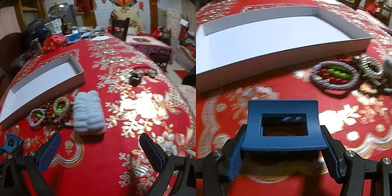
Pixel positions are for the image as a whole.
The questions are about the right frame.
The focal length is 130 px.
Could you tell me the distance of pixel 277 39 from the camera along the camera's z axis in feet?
0.772

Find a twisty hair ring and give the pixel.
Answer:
(334,76)

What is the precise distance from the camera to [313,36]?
0.253 meters

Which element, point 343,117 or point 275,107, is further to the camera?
point 343,117

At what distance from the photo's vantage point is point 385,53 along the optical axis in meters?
0.266

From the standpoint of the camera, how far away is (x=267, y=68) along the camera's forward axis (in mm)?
167

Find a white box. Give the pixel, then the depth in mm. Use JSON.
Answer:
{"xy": [263, 41], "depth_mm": 227}

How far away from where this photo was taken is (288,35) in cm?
24.7

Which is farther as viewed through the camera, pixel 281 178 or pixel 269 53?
pixel 269 53

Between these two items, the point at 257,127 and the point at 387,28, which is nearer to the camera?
the point at 257,127

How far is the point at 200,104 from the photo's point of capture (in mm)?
136

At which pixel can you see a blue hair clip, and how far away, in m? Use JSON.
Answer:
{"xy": [284, 125], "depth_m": 0.132}

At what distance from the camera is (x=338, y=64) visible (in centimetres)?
17.8

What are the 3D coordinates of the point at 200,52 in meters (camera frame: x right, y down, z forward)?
(-0.176, -0.087, 0.194)

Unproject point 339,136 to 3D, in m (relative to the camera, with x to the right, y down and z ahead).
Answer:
(0.049, 0.040, 0.130)

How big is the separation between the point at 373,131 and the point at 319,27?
0.265 meters

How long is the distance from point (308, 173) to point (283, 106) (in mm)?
65

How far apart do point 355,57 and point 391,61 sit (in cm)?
7.3

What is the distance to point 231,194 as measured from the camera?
8.4cm

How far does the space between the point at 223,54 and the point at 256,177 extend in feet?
0.656
